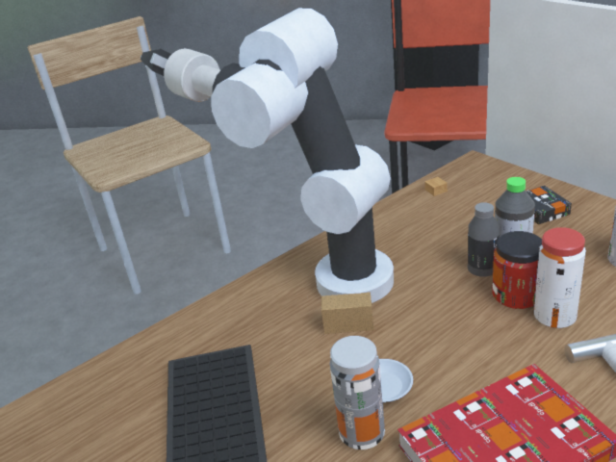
So how far is the jar at (559, 277) from the box at (346, 313)?
It comes to 12.5 inches.

The jar at (559, 277) is how far from the camera?
37.5 inches.

How far from the camera would you say the spot at pixel (538, 126) is?
The spot at pixel (538, 126) sits about 56.6 inches away.

Work out how far the block at (436, 186) is from the camera's viewpoint.
Approximately 53.9 inches.

depth of the spot at pixel (408, 297)
That's 43.7 inches.

